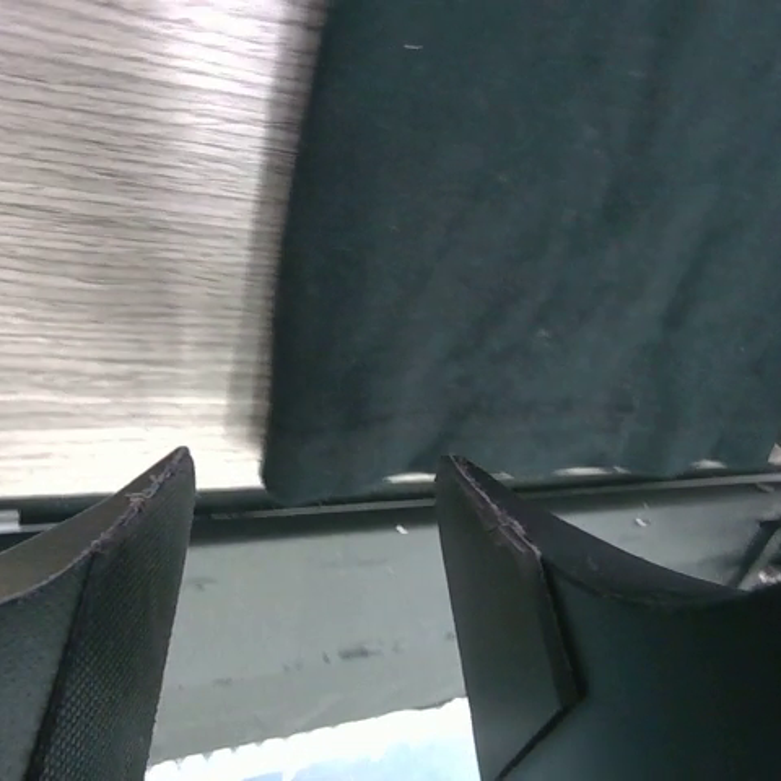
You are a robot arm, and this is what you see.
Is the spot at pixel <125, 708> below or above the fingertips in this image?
The spot at pixel <125, 708> appears below the fingertips in the image.
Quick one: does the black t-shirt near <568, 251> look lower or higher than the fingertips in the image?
The black t-shirt near <568, 251> is higher in the image.
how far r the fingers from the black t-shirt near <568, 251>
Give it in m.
It measures 0.099 m.
